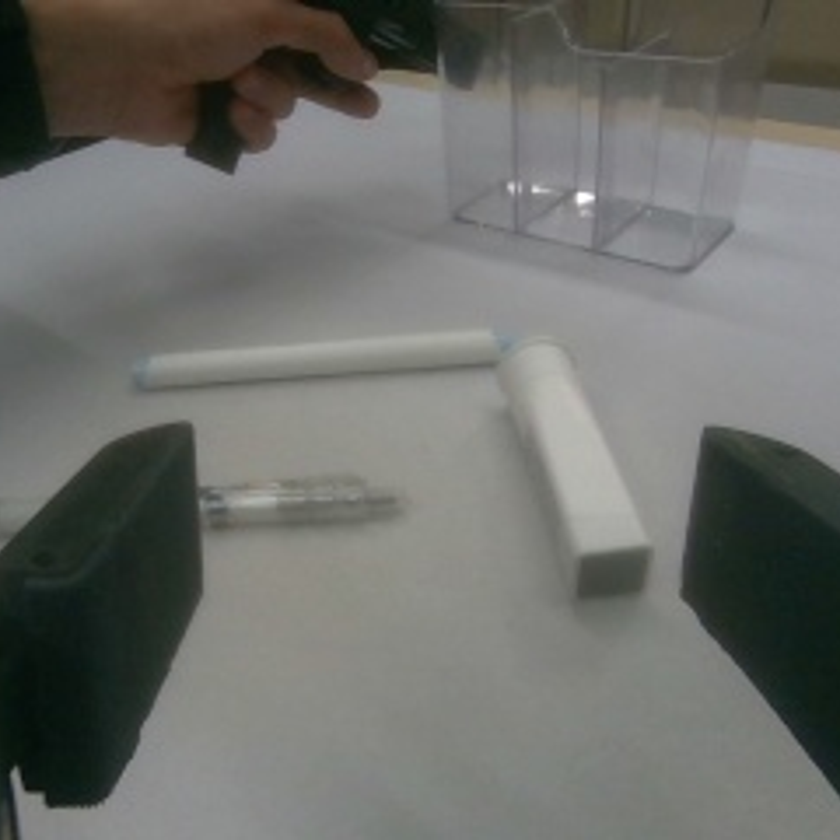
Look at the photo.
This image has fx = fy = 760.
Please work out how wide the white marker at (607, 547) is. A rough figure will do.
Around 2 cm, I'd say.
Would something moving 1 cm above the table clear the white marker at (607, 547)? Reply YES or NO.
NO.
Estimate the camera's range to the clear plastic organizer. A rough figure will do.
The depth is 31 cm.
